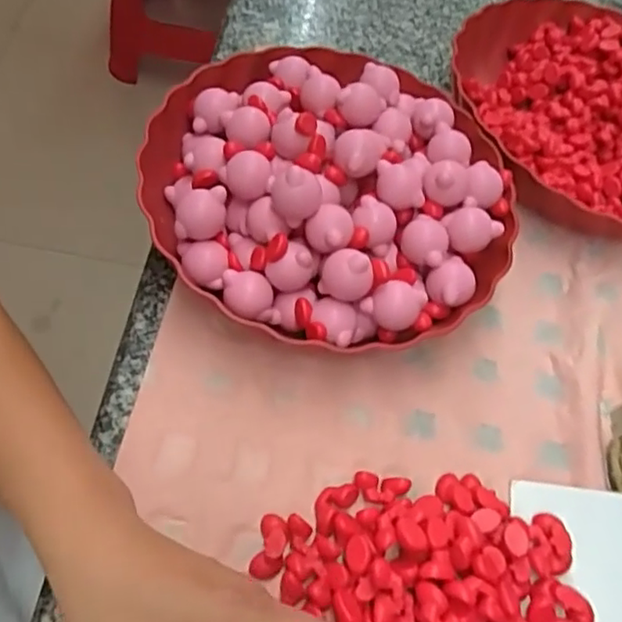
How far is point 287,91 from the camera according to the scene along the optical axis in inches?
16.89

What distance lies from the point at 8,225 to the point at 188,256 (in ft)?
3.083

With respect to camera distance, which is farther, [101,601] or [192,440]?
[192,440]

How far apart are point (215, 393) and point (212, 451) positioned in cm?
3.5

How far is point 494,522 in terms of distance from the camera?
1.134ft

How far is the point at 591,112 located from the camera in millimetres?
501

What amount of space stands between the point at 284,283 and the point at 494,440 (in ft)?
0.518

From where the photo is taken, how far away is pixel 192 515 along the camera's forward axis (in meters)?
0.333

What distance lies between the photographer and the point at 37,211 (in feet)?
3.832

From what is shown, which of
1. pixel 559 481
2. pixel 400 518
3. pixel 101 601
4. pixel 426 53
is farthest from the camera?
pixel 426 53

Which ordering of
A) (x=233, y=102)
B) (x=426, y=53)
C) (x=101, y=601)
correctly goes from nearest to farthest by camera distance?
(x=101, y=601)
(x=233, y=102)
(x=426, y=53)

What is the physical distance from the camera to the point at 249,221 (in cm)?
37.7

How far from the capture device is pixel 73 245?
1190 millimetres

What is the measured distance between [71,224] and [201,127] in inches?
34.34

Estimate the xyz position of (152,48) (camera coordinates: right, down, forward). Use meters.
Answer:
(-0.368, -0.609, 1.410)

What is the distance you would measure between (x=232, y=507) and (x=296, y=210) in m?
0.168

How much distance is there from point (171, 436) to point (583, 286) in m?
0.300

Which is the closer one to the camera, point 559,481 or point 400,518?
point 400,518

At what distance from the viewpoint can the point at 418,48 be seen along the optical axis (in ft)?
1.809

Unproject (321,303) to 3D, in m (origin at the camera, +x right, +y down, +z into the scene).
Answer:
(0.006, -0.005, 0.364)

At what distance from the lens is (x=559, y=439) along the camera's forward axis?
38.6cm

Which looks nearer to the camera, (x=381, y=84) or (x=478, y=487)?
(x=478, y=487)

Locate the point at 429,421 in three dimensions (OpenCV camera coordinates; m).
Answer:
(0.072, 0.067, 0.385)
